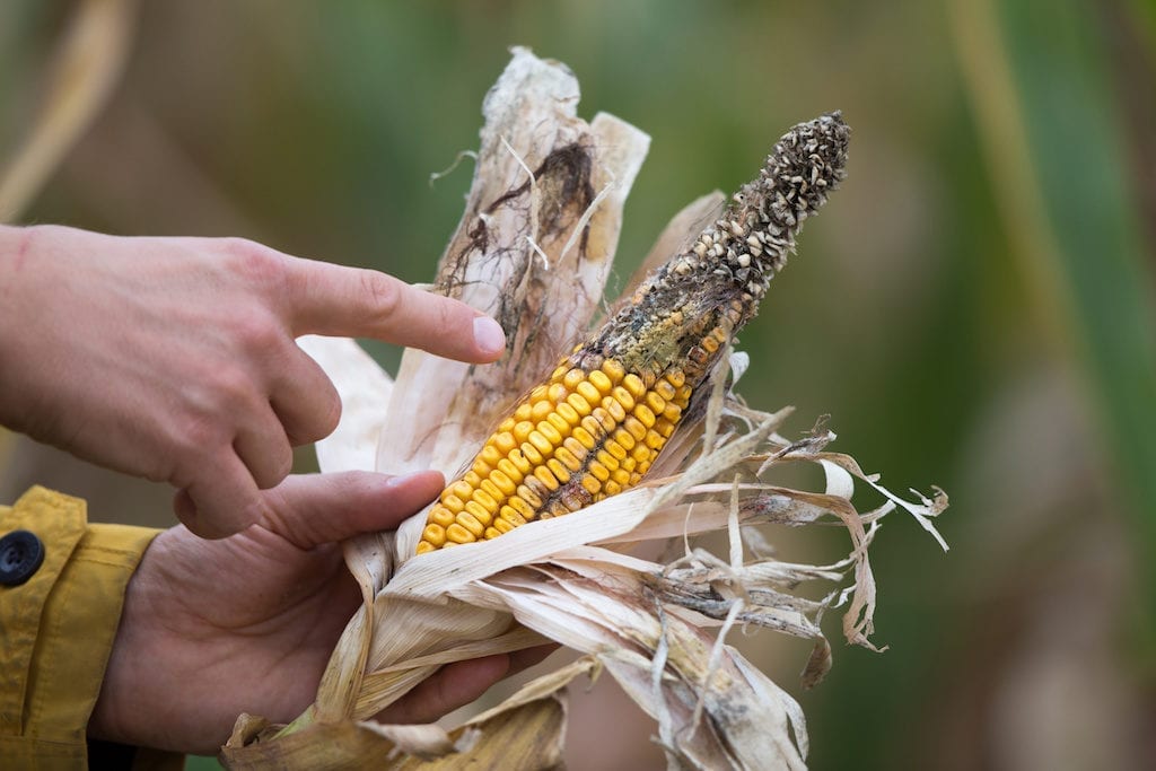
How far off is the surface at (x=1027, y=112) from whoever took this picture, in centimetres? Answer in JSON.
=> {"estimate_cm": 67.9}
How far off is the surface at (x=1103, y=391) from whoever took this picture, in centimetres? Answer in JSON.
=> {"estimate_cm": 67.4}
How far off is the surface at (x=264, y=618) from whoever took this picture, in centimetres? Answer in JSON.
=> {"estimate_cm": 55.1}
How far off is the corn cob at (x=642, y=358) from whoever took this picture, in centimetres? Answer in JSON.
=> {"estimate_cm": 50.9}
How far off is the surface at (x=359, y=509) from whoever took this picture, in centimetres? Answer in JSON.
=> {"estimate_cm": 51.2}
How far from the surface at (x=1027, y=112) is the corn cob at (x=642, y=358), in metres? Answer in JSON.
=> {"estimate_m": 0.263}
